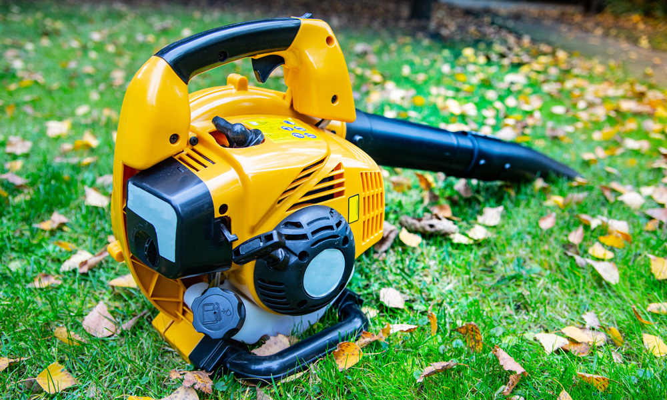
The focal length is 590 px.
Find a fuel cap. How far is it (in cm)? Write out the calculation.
Position in the image: (218, 313)
Edge pixels: (192, 310), (245, 316)
Size in the image = √((245 - 192)² + (316 - 310)²) = 53 px
Actual size ≈ 5.2 cm
Depth = focal length · actual size / size in the image = 590 · 5.2 / 53 = 57.9 cm
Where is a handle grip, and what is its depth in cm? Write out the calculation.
Position in the image: (229, 45)
Edge pixels: (163, 59), (299, 26)
Size in the image = √((299 - 163)² + (59 - 26)²) = 140 px
Actual size ≈ 13.8 cm
Depth = focal length · actual size / size in the image = 590 · 13.8 / 140 = 58.2 cm
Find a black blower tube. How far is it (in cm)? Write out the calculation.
Position in the image: (449, 151)
Edge pixels: (345, 133), (579, 175)
Size in the image = √((579 - 345)² + (175 - 133)²) = 238 px
Actual size ≈ 33.9 cm
Depth = focal length · actual size / size in the image = 590 · 33.9 / 238 = 84.0 cm
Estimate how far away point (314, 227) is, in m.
0.569
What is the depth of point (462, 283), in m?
0.763
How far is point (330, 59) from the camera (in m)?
0.655
